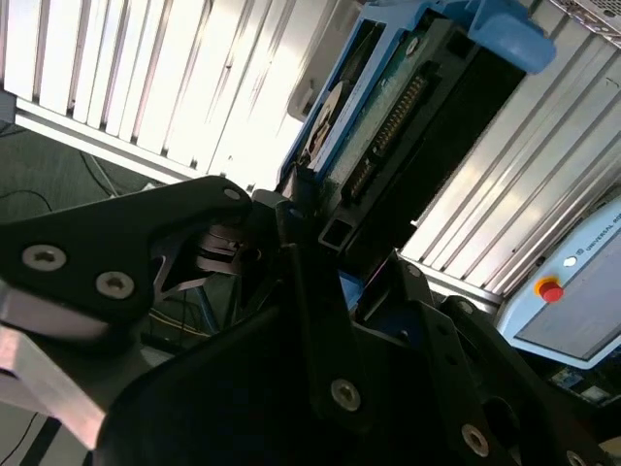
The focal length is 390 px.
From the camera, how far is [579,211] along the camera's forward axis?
544 mm

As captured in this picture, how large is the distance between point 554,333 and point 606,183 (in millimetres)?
254

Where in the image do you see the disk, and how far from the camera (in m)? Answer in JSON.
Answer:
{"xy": [388, 116], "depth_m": 0.103}

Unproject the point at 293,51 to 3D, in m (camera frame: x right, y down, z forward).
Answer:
(-0.017, -0.205, 0.438)

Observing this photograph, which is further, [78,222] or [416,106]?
[416,106]

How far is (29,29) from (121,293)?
51.0cm

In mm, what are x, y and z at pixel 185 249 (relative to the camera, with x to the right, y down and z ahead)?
(-33, 5, 103)

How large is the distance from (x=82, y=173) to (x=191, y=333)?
2.650 feet

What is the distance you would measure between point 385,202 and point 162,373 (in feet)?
0.235

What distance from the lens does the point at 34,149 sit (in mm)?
1373

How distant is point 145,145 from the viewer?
1.620ft

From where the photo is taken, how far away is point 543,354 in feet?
2.118

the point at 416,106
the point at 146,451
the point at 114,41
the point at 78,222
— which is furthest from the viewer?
the point at 114,41

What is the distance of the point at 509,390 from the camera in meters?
0.096

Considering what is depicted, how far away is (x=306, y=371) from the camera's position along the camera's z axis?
0.067 m

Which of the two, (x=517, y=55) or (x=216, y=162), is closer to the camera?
(x=517, y=55)

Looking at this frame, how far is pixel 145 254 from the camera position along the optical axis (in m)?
0.077

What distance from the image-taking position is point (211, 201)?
102mm
